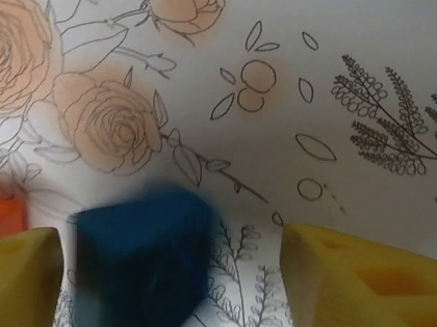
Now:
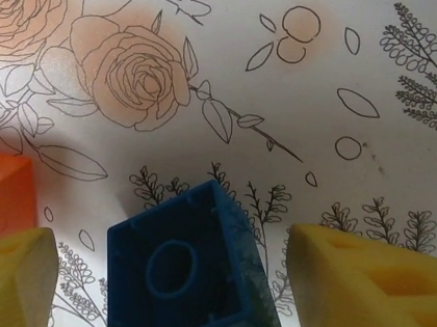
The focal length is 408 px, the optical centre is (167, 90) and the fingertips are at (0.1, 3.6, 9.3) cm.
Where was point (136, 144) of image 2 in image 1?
[115, 188]
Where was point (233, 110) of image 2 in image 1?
[201, 155]
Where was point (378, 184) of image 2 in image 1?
[340, 223]
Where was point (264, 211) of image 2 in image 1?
[236, 249]
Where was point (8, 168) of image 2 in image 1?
[0, 212]
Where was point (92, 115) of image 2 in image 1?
[74, 162]
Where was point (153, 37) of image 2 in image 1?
[126, 91]
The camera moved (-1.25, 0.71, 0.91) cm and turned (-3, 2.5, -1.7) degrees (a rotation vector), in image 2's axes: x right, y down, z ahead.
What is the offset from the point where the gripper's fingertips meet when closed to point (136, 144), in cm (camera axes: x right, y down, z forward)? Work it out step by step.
In image 1: (115, 188)
Lens distortion: small
Corrected for the turn = (115, 188) rotated by (3, -2.5, 1.7) degrees = (95, 164)
Disparity in x = 95 - 136 = -41 px
Pixels from centre = 95 - 167 = -72 px
Depth = (focal length * move right - pixels from centre * move ahead) / disparity = (408 * (-1.25) - (-72) * 0.91) / (-41) = (-510 - (-65.52)) / (-41) = -444.48 / (-41) = 10.8 cm
Right of the camera = (x - centre x) * depth / focal length = (136 - 167) * 10.8 / 408 = -0.8 cm
Down from the camera = (y - centre y) * depth / focal length = (144 - 90) * 10.8 / 408 = 1.4 cm
Offset = (right, down, depth) - fingertips = (-0.8, 1.4, 10.8) - (0.1, 3.6, 9.3) = (-0.9, -2.2, 1.5) cm
Between the fingers? no
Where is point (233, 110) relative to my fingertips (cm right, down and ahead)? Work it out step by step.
In image 1: (201, 155)
Lens distortion: small
Corrected for the turn = (201, 155) rotated by (3, -2.5, 1.7) degrees = (181, 134)
Disparity in x = 181 - 233 = -52 px
Pixels from centre = 181 - 167 = 14 px
Depth = (focal length * move right - pixels from centre * move ahead) / disparity = (408 * (-1.25) - 14 * 0.91) / (-52) = (-510 - 12.74) / (-52) = -522.74 / (-52) = 10.1 cm
Right of the camera = (x - centre x) * depth / focal length = (233 - 167) * 10.1 / 408 = 1.6 cm
Down from the camera = (y - centre y) * depth / focal length = (110 - 90) * 10.1 / 408 = 0.5 cm
Offset = (right, down, depth) - fingertips = (1.6, 0.5, 10.1) - (0.1, 3.6, 9.3) = (1.5, -3.1, 0.8) cm
Between the fingers? no
